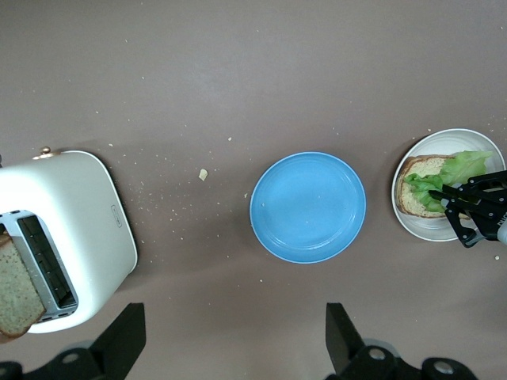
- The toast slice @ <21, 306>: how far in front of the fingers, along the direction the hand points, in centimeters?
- 19 centimeters
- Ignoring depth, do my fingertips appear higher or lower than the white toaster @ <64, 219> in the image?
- Lower
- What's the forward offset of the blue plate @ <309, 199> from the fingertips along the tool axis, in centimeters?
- 37 centimeters
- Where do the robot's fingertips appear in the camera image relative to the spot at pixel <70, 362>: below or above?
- Above
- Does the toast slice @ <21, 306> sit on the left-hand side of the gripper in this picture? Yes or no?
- Yes
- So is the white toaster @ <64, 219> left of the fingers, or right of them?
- Left
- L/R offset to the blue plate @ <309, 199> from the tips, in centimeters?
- Right by 10 centimeters
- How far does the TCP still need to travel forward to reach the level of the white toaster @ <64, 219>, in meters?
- 0.21 meters
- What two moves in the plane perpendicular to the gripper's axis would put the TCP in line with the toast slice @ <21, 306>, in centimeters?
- Left by 27 centimeters / down by 9 centimeters
